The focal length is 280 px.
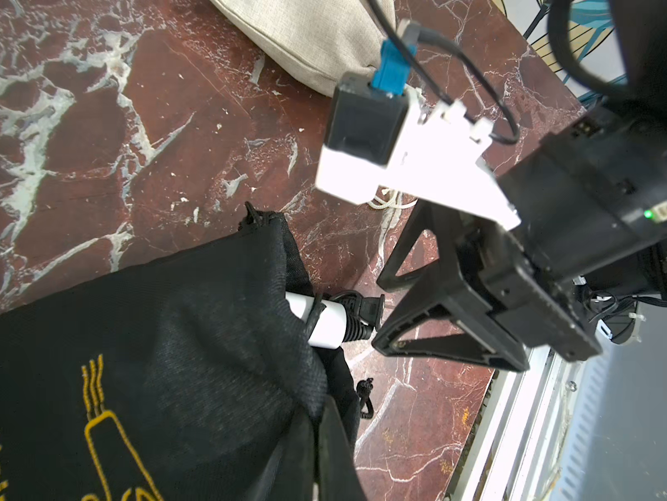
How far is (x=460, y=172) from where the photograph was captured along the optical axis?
0.12 meters

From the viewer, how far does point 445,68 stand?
0.36 metres

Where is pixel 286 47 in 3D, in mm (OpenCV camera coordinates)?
(-40, -158, 230)

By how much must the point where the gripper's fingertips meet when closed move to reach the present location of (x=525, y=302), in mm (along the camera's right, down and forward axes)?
(81, -31, 21)

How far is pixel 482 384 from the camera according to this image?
292 millimetres

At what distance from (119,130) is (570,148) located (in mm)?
286

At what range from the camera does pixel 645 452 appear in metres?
0.35

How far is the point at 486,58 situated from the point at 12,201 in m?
0.52

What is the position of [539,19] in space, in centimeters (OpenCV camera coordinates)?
(32.6, -34.3, 46.8)

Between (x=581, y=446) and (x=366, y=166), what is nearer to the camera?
(x=366, y=166)

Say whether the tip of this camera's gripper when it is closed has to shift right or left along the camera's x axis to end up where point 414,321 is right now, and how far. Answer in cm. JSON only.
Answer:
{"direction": "right", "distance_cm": 4.9}

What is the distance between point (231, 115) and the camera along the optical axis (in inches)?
9.68

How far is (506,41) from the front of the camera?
0.41 metres

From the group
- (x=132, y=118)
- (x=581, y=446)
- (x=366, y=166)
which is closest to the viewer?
(x=366, y=166)

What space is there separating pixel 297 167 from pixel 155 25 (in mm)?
167

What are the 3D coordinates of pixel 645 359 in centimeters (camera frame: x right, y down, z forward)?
(39.1, 12.8, 38.0)

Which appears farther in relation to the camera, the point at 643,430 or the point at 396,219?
the point at 643,430

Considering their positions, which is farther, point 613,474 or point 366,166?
point 613,474

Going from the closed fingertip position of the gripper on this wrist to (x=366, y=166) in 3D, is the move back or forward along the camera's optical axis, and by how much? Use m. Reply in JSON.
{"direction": "forward", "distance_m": 0.027}

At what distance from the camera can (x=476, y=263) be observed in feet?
0.43

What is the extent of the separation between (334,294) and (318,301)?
0.170ft

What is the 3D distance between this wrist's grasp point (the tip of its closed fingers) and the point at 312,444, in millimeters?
20

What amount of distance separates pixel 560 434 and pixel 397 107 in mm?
372

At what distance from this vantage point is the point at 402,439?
0.25 metres

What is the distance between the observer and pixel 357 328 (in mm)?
221

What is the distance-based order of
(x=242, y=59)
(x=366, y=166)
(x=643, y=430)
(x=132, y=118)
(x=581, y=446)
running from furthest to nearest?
(x=643, y=430)
(x=581, y=446)
(x=242, y=59)
(x=132, y=118)
(x=366, y=166)

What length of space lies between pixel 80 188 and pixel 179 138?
0.08 m
